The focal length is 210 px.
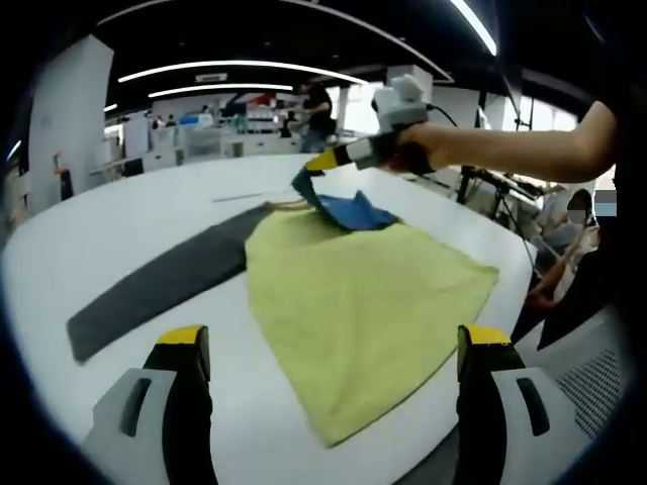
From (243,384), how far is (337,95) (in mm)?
6682

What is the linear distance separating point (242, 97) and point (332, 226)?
6.514 meters

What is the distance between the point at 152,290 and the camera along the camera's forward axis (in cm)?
19.2

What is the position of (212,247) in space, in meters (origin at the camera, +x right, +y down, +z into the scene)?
(-0.181, 0.014, 0.288)

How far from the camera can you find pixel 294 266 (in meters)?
0.273

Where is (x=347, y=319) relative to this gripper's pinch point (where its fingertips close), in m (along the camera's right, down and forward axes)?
(0.017, 0.034, 0.085)

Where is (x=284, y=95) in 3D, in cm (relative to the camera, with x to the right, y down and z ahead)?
(-134.6, -396.8, 493.3)

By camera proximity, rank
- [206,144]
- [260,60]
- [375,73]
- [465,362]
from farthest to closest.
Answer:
[375,73] → [260,60] → [206,144] → [465,362]

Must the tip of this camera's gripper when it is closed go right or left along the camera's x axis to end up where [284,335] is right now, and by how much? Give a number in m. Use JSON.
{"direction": "left", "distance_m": 0.043}

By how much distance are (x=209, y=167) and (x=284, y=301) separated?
2.659ft

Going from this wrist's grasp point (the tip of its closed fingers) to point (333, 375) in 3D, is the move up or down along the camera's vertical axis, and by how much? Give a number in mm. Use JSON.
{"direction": "down", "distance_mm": 66}

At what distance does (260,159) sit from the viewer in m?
0.950

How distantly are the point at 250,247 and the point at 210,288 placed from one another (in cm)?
8.8

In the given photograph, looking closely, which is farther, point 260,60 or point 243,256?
point 260,60

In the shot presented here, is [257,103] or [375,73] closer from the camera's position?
[375,73]

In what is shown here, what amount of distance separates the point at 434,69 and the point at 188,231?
525.7 centimetres

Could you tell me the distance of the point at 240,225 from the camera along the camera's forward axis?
348 mm

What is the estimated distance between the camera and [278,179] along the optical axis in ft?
2.092

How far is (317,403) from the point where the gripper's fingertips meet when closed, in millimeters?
81

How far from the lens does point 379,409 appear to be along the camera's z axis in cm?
12.8

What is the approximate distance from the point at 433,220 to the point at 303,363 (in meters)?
0.448

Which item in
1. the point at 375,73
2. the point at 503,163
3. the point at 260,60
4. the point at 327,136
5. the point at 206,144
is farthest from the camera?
the point at 375,73

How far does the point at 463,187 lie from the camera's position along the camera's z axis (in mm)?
819

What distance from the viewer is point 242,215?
1.256 ft

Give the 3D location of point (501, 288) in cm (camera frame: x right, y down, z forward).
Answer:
(28.2, 8.5, 26.9)

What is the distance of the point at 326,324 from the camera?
0.200 metres

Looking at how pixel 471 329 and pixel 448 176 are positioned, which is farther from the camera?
pixel 448 176
